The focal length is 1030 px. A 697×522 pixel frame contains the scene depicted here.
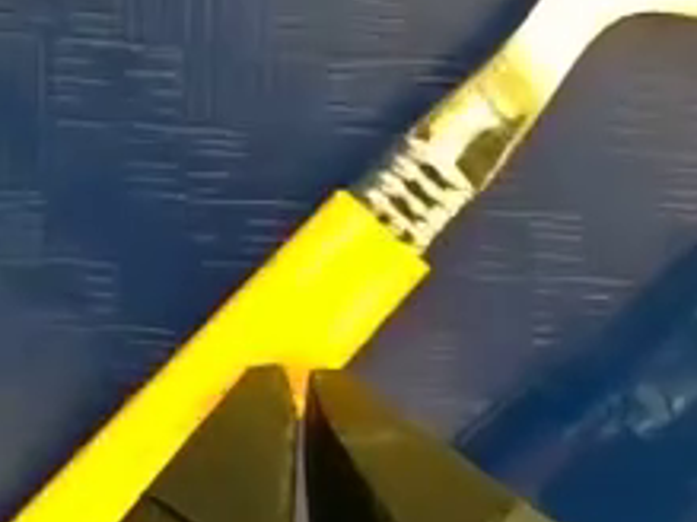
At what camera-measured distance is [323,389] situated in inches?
3.90

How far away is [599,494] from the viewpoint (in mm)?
131

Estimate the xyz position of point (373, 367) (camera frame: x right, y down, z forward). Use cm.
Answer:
(0.3, 1.4, 13.5)

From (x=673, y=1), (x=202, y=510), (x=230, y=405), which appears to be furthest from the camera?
(x=673, y=1)

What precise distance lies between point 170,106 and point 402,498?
0.07 metres

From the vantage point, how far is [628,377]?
13.3cm

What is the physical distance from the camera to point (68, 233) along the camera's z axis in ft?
0.43

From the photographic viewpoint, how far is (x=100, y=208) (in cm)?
13.1

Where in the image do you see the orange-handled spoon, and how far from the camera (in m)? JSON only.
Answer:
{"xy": [545, 33], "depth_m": 0.127}

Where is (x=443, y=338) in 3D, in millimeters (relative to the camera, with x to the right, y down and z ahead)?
(12, 10, 136)

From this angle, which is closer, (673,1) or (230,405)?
(230,405)

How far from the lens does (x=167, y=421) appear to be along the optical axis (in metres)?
0.13

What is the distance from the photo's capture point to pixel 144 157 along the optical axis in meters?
0.13

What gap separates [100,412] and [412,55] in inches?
2.39

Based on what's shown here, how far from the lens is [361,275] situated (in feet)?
0.42

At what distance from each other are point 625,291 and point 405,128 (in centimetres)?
3.4

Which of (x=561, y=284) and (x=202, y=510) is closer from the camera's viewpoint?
(x=202, y=510)
